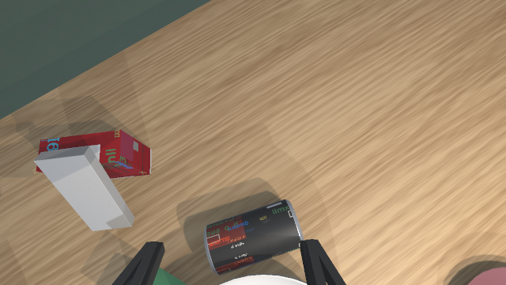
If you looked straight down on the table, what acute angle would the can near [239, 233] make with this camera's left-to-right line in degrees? 18
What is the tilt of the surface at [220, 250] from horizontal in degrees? 6
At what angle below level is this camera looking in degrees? 72
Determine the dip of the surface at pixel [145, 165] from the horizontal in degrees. 90
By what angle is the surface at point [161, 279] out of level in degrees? 90
